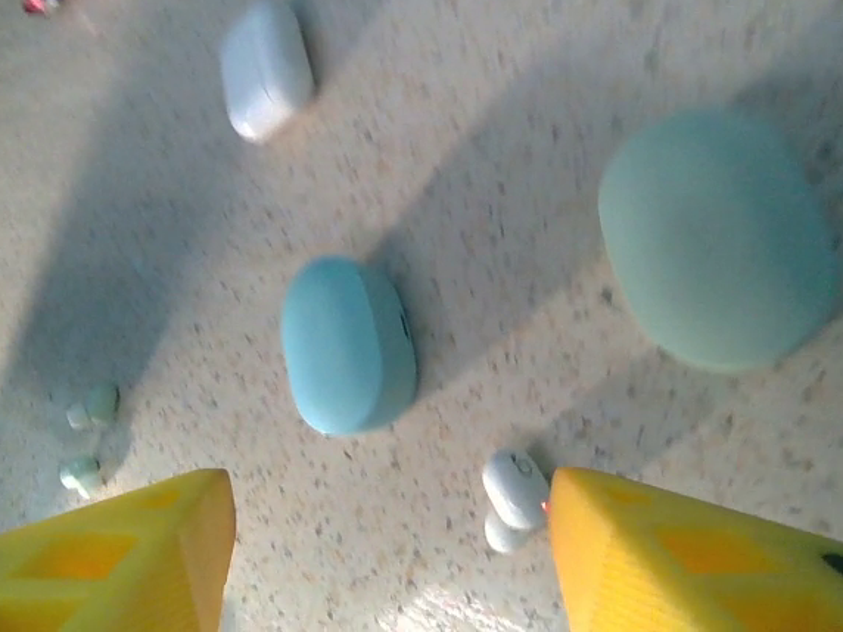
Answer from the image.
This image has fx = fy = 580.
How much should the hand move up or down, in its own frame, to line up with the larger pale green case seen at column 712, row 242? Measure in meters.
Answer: Up by 0.027 m
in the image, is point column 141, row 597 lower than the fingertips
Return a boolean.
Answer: True
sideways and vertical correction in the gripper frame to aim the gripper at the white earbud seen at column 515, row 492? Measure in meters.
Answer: Right by 0.033 m, down by 0.044 m
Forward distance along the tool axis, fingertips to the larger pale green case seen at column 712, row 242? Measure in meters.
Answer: Approx. 0.044 m
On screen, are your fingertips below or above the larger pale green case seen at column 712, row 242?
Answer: Below
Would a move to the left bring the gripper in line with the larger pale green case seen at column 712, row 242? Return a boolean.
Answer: False
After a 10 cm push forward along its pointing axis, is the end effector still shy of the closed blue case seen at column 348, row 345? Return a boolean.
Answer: False
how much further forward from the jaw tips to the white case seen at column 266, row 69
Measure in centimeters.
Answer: Approx. 18.3 cm
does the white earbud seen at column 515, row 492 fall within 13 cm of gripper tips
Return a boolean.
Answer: True
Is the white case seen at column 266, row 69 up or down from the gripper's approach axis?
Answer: Up
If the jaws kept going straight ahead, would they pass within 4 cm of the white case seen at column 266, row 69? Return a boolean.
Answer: False
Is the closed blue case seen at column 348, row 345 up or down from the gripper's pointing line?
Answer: Down
